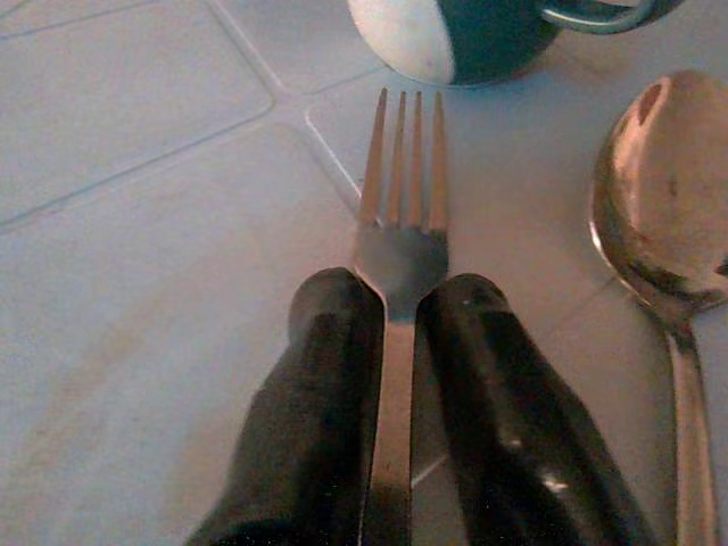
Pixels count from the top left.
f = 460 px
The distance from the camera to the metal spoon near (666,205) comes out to 10.8 cm.
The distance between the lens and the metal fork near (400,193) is 12.0 cm.
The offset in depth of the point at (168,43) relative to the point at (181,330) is 5.2 cm.
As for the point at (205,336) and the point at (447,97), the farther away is the point at (447,97).
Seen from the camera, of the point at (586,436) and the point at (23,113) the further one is the point at (23,113).
